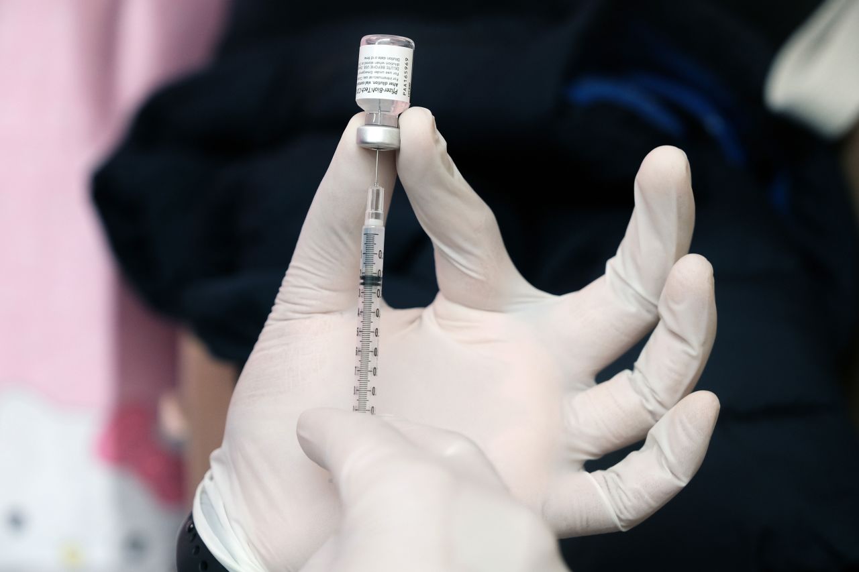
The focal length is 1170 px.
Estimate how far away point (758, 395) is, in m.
0.497
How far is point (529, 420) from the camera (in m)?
0.357
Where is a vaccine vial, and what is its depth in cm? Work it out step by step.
Pixel: (383, 88)
Opposite edges: (377, 149), (388, 34)
Span in the image = √((388 - 377)² + (149 - 34)²) = 116 px
Real span ≈ 3.3 cm
Distance from the camera = focal length × real span / span in the image = 1170 × 3.3 / 116 = 33.3 cm
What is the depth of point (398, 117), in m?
0.346
